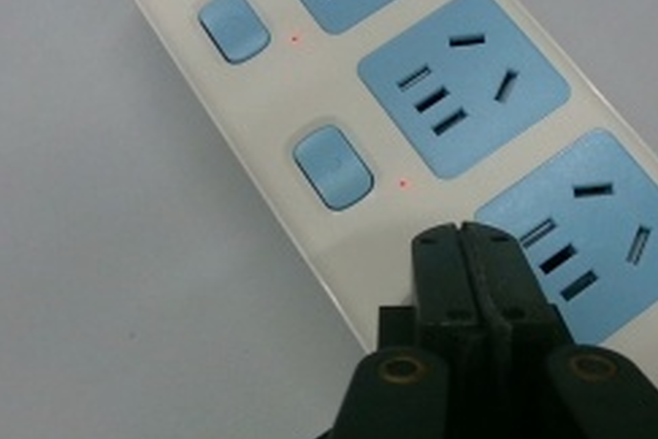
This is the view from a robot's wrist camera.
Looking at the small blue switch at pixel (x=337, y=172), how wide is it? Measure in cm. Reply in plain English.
Looks like 1.1 cm.
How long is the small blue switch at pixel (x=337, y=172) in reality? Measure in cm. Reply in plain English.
It's 1.8 cm long.
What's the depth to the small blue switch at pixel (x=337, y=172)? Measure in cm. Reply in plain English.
About 12.2 cm from the camera.
